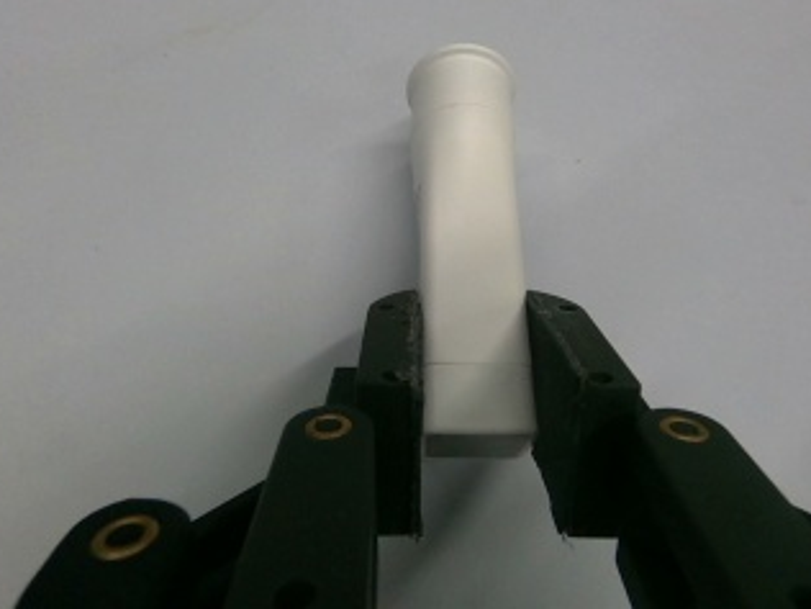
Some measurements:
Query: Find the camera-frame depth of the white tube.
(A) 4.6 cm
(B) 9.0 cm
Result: (B)
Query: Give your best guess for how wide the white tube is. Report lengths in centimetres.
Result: 1.8 cm
